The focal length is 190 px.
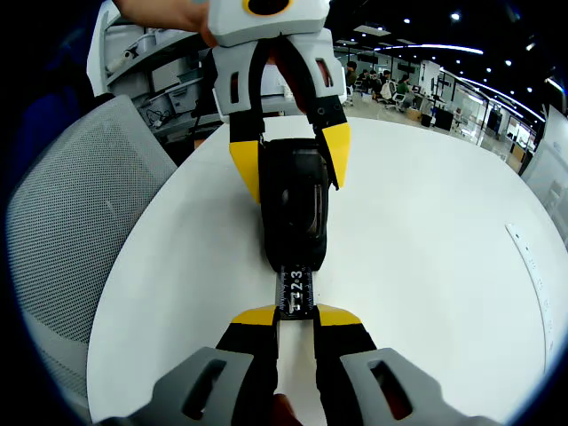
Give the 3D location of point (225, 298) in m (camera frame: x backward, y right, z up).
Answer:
(-0.135, -0.053, -0.065)

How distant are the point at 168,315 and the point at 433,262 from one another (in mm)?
251

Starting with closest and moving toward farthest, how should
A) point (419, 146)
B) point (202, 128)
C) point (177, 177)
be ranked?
1. point (177, 177)
2. point (419, 146)
3. point (202, 128)

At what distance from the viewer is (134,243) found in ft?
0.57

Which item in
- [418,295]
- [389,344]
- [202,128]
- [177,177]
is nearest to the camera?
[389,344]

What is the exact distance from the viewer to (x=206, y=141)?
38.8cm

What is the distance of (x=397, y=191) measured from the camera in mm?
225

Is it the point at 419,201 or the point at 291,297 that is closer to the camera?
the point at 291,297

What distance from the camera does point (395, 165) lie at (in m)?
0.28

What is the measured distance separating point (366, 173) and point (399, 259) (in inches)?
5.77

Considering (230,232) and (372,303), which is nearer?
(372,303)

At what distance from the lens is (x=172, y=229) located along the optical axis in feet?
0.62

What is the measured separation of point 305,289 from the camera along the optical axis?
4.91 inches

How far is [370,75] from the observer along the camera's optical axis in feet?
13.97

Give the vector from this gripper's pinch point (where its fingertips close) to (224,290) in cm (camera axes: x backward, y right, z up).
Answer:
(-1.4, -5.9, 0.2)

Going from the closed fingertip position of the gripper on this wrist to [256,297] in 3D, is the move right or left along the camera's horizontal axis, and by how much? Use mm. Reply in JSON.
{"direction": "left", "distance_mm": 32}

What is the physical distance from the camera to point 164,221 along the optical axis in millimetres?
200

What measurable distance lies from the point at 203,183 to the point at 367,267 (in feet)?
0.79

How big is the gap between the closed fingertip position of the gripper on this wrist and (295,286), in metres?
0.01

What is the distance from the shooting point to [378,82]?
4.20 metres

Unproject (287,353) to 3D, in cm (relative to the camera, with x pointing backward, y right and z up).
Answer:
(-10.4, -0.3, -9.3)

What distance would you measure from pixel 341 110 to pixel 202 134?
1.12 metres

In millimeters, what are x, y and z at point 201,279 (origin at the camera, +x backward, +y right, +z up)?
(-146, -80, -54)

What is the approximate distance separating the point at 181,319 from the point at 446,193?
1.228ft

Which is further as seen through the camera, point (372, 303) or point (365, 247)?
point (365, 247)

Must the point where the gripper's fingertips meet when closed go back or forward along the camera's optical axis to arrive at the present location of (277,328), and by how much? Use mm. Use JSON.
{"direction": "back", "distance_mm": 37}

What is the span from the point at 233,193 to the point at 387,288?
20.2 centimetres
